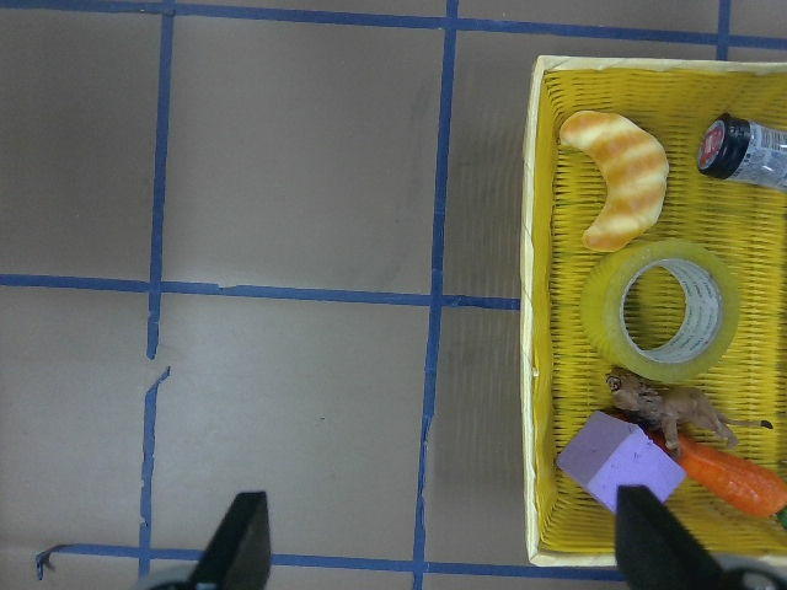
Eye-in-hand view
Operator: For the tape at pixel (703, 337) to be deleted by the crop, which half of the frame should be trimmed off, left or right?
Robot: right
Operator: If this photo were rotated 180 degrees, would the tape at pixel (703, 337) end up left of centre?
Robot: yes
